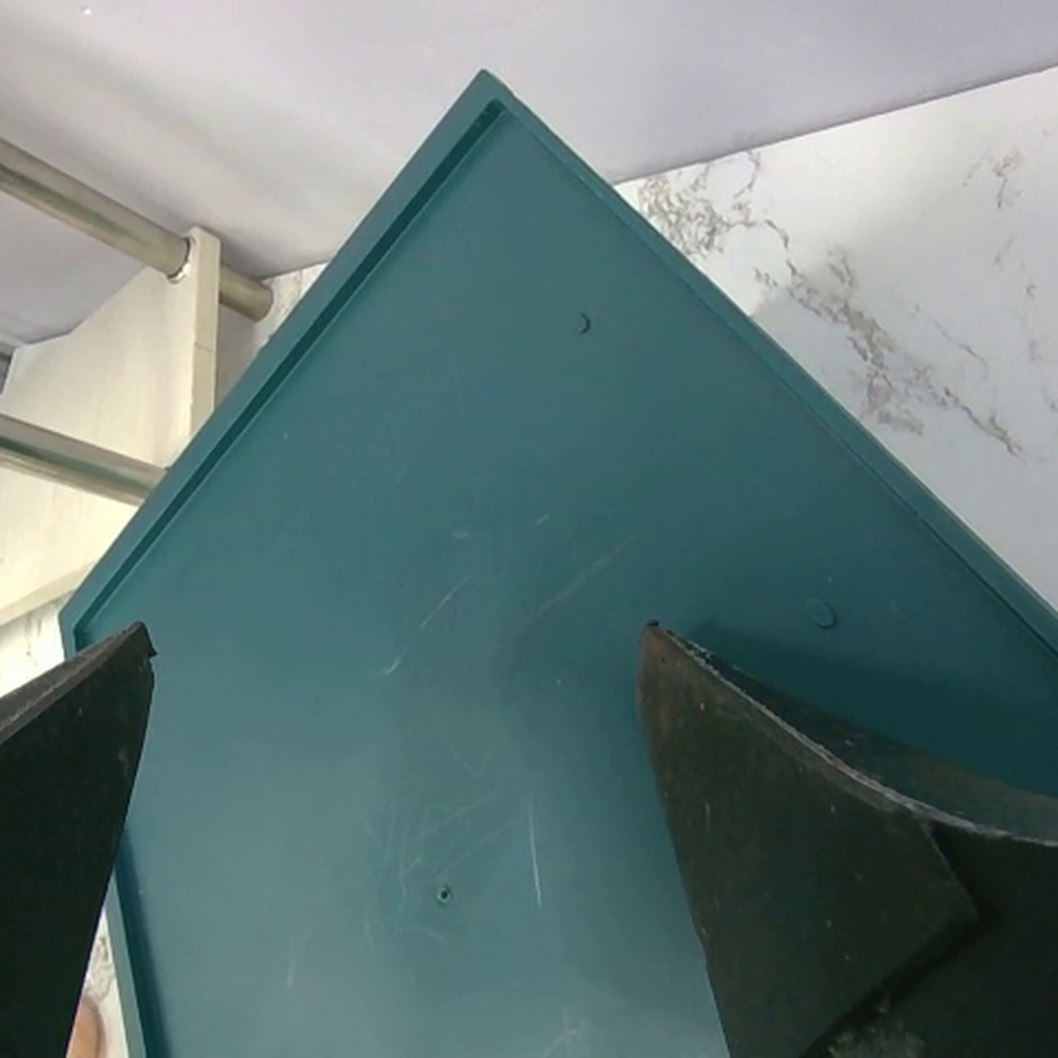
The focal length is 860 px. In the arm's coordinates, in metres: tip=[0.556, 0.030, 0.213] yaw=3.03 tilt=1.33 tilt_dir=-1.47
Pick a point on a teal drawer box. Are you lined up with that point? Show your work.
Teal drawer box: at (541, 508)
Spot straight below the gripper: (514, 684)
Error right in the image: about 0.010 m
Error up in the image: about 0.036 m
Image right, in the arm's axes = (cos(yaw), sin(yaw)) = (cos(3.03), sin(3.03)) = (-0.994, 0.111)
Image up, in the arm's axes = (-sin(yaw), cos(yaw)) = (-0.111, -0.994)
Move = error right * image right + error up * image up = 0.010 * (-0.994, 0.111) + 0.036 * (-0.111, -0.994) = (-0.014, -0.035) m
Goal = tip + move = (0.556, 0.030) + (-0.014, -0.035) = (0.542, -0.005) m
Distance to move = sqrt((-0.014)^2 + (-0.035)^2) = 0.038 m
Lined up (within 0.02 m)? 0.038 >= 0.02, so no
